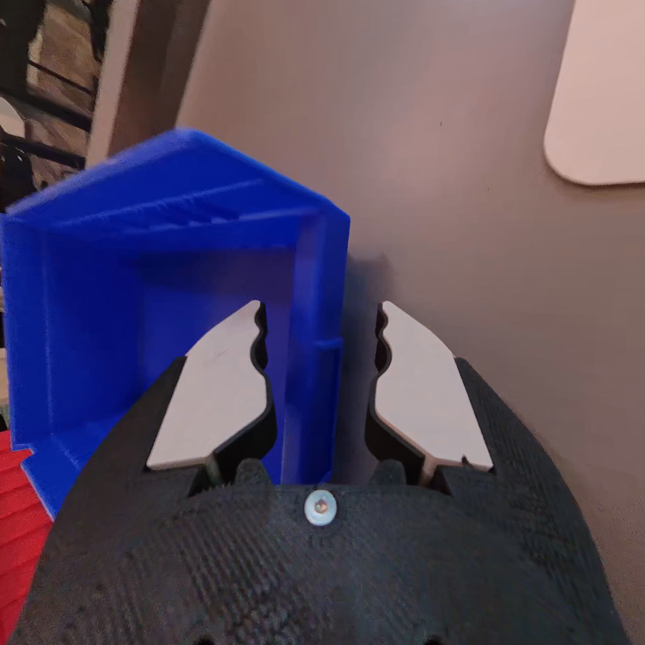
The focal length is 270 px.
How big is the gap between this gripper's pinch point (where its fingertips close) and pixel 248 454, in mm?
88

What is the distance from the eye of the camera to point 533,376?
0.390 feet

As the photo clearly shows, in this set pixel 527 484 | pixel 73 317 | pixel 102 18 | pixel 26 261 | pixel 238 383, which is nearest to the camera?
pixel 527 484

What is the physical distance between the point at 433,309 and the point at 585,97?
99mm

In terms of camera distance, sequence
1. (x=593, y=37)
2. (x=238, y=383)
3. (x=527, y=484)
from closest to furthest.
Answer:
(x=527, y=484), (x=238, y=383), (x=593, y=37)

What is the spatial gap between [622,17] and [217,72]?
0.25 meters

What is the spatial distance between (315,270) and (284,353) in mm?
90

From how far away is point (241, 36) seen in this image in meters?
0.20

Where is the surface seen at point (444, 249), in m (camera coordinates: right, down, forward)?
(0.062, -0.037, 0.136)

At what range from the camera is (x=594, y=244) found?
0.11 m

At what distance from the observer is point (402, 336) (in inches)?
3.99

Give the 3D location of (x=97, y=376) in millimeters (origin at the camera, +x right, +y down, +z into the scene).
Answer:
(-239, 57, 287)

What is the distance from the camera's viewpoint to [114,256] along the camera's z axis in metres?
0.29

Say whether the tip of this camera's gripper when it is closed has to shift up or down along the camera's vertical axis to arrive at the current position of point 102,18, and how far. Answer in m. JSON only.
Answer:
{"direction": "up", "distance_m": 1.768}

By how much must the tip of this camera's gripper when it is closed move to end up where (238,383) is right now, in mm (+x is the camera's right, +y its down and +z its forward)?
(-25, 27, -63)

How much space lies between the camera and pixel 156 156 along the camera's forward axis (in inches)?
3.72

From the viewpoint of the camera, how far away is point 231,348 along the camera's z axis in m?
0.10

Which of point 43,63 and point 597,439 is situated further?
point 43,63

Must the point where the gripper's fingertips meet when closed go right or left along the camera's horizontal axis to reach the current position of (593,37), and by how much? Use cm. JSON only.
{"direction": "right", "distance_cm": 10.4}

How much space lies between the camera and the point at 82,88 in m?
2.06

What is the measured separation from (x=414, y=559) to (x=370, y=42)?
22.3cm

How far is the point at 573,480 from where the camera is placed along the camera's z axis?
114 mm

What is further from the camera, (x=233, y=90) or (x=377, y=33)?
(x=233, y=90)

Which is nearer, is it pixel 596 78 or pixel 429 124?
pixel 596 78

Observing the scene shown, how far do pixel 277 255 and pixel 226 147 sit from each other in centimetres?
10.6

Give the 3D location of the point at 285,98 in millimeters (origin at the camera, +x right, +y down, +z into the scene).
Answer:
(-25, -153, 185)

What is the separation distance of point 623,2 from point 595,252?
0.293ft
